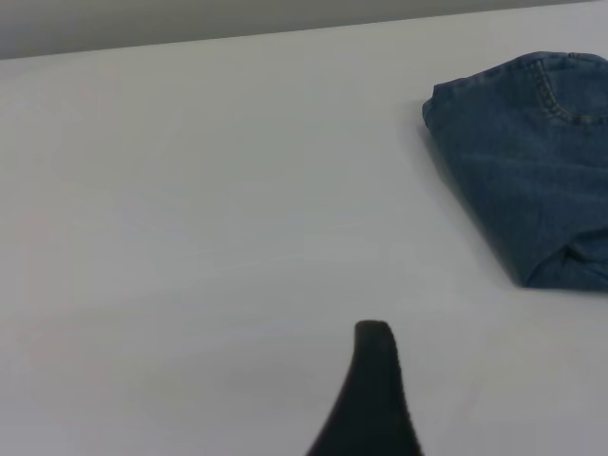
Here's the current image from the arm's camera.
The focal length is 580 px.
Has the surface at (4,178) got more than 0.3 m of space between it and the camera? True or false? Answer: true
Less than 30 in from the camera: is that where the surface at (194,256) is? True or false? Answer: true
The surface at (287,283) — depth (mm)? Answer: 517 mm
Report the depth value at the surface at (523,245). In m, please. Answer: 0.52 m
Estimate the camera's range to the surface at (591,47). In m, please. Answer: 0.71 m
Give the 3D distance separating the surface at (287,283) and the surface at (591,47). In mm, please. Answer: 488 mm
